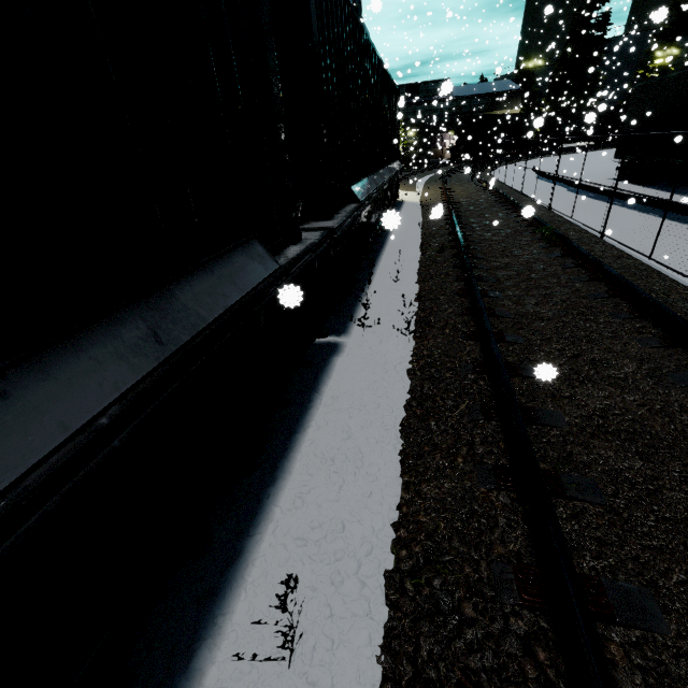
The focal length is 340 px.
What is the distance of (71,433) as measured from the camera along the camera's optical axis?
1.09 metres

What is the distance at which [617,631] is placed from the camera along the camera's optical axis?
1706 millimetres

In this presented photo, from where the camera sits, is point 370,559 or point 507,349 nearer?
point 370,559

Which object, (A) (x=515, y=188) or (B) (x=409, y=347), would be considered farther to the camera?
(A) (x=515, y=188)

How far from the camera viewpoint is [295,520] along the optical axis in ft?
7.65

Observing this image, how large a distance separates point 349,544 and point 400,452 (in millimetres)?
912

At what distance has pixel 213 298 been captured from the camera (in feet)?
6.12

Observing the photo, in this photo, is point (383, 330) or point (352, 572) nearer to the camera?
point (352, 572)

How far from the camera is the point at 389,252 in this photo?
8062mm

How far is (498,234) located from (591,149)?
4403 centimetres

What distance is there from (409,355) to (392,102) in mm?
10933

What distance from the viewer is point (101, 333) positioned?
1.31m

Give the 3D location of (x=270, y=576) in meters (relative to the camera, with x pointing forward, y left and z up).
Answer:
(2.04, 0.44, -1.38)

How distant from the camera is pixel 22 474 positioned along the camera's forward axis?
958 millimetres

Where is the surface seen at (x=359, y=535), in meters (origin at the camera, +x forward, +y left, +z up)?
(2.29, -0.10, -1.27)

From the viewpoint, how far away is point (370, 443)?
9.75 feet

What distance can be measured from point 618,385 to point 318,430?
293cm

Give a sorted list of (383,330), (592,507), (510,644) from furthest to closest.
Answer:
(383,330) > (592,507) > (510,644)

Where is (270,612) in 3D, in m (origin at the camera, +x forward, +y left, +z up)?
(1.89, 0.40, -1.47)

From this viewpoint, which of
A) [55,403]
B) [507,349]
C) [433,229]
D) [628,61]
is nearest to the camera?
[55,403]

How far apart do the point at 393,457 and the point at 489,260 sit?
5550 millimetres

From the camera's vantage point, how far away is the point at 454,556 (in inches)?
82.8

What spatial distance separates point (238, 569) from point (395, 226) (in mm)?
2936
